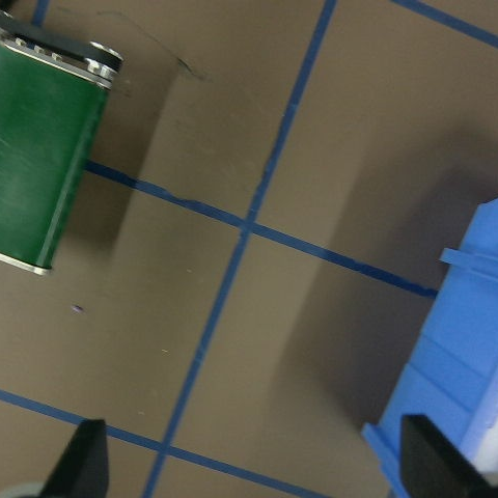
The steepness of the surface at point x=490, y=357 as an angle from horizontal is 86°.
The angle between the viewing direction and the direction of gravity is 10°.
